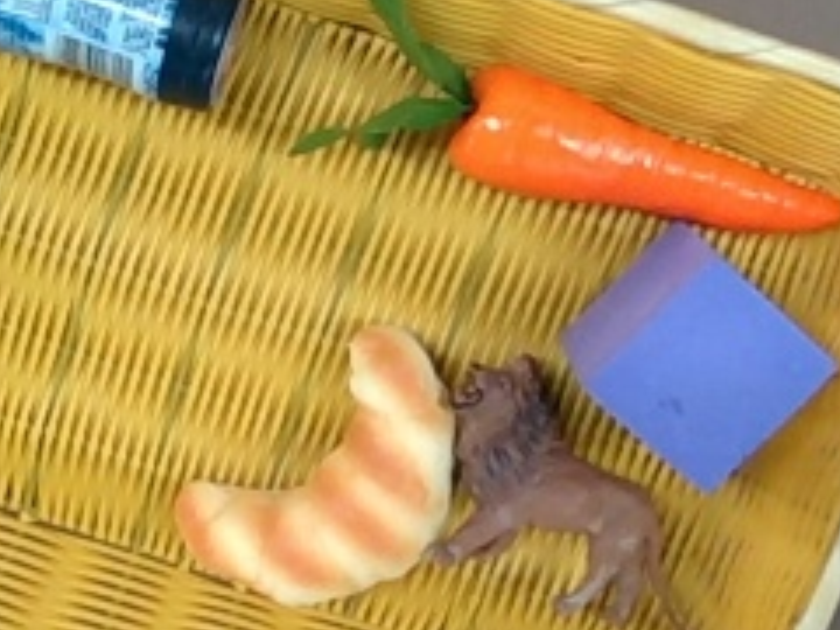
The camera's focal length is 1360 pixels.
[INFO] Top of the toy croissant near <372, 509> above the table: 4.2 cm
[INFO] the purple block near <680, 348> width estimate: 7.4 cm
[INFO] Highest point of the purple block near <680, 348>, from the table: 6.5 cm
